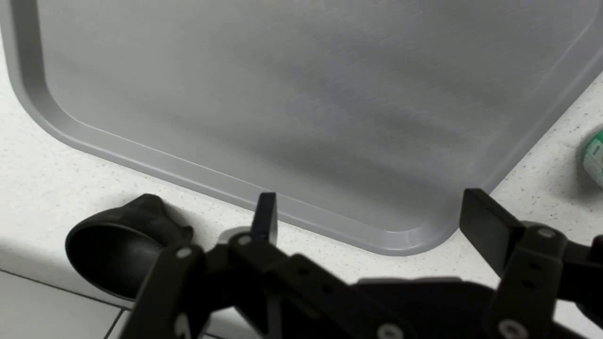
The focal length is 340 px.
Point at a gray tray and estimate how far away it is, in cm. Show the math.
Location: (361, 106)
Endpoints: (43, 127), (549, 127)
Apparent size = 549 − 43 = 506 px
Physical size ≈ 42.3 cm
Distance from the camera = focal length × physical size ÷ apparent size = 340 × 42.3 ÷ 506 = 28.4 cm
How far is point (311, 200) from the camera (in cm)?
34.5
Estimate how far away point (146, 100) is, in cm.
30.2
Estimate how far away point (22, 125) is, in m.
0.34
